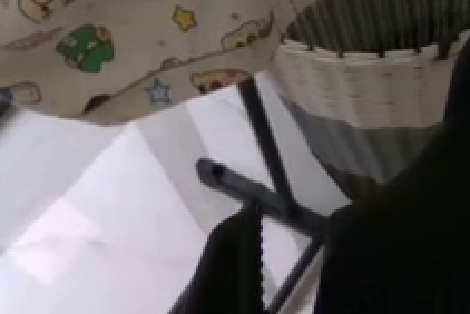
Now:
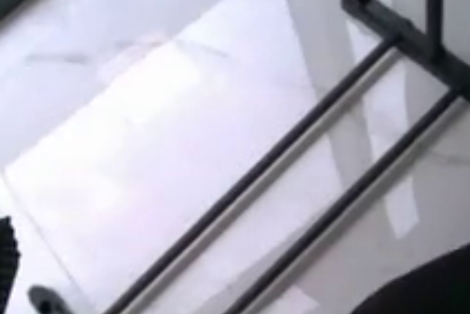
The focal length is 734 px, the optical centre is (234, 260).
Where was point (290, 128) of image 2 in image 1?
[172, 301]
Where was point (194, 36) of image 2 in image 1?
[68, 230]
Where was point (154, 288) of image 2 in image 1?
out of view
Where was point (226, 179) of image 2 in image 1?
out of view
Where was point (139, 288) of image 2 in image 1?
out of view
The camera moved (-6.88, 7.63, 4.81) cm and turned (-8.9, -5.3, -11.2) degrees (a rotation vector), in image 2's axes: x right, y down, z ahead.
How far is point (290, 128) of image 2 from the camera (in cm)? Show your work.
Match in image 1: (172, 301)
Lens distortion: small
Corrected for the turn = (172, 301) rotated by (8.9, 5.3, 11.2) degrees = (244, 181)
Parallax in y = 181 - 128 = 53 px
Pixels from centre = 181 - 260 = -79 px
Depth = (focal length * move down - pixels from centre * move ahead) / parallax = (734 * 7.63 - (-79) * 4.81) / 53 = (5600.42 - (-379.99)) / 53 = 5980.41 / 53 = 112.8 cm
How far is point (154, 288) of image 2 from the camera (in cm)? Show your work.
Match in image 1: out of view, so can't triangulate
Depth ≈ 107.6 cm
